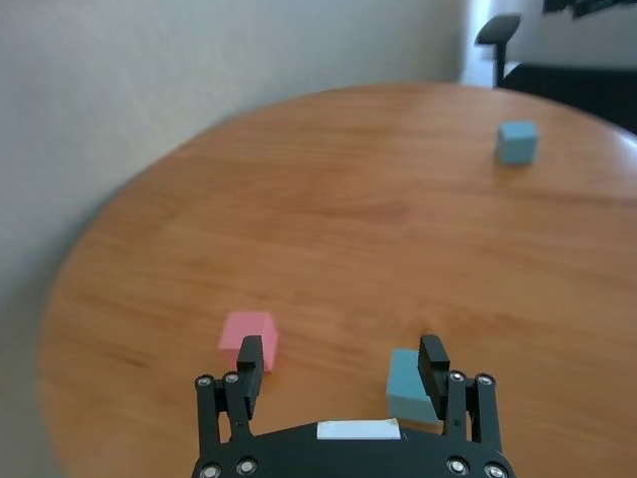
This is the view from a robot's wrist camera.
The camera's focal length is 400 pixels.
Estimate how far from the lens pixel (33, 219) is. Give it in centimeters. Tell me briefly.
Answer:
The distance from the camera to pixel (33, 219) is 43.7 centimeters.
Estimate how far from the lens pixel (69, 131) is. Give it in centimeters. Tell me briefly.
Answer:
The distance from the camera to pixel (69, 131) is 44.0 centimeters.
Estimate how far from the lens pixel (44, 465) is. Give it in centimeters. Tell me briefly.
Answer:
The distance from the camera to pixel (44, 465) is 53.3 centimeters.
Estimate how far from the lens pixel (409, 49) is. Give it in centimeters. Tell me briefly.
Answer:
The distance from the camera to pixel (409, 49) is 98.7 centimeters.
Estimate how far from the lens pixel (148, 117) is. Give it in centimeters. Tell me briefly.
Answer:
The distance from the camera to pixel (148, 117) is 50.8 centimeters.
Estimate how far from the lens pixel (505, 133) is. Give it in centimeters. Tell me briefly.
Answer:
The distance from the camera to pixel (505, 133) is 39.2 centimeters.
